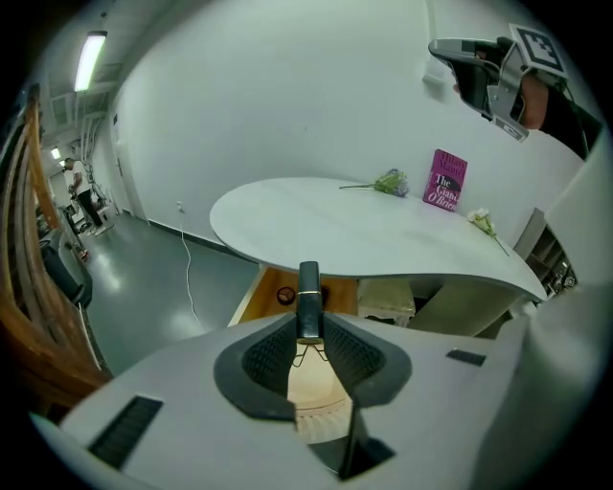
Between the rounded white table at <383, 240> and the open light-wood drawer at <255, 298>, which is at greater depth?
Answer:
the open light-wood drawer
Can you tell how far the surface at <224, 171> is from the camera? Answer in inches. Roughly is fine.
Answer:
31 in
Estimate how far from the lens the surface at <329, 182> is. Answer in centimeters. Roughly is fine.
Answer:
56 cm
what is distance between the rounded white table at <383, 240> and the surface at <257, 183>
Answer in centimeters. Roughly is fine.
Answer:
45 cm
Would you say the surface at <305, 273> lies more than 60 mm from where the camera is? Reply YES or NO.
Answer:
YES
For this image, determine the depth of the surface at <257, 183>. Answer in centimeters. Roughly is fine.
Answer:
48 cm
